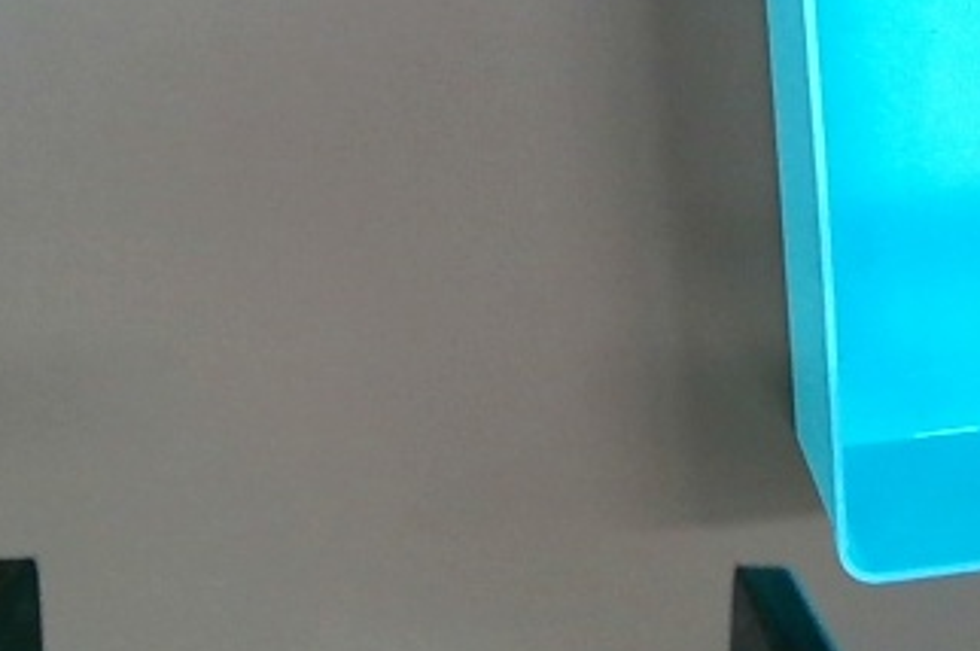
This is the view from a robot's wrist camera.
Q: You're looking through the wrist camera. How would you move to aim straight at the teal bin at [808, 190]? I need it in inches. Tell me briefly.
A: Go 5.7 inches to the right and 0.6 inches up.
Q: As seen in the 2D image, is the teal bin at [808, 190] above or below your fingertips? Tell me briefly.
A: In the 2D image, the teal bin at [808, 190] is above the fingertips.
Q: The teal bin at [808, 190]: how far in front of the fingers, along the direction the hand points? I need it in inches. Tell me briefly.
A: 11.7 inches from the fingertips.
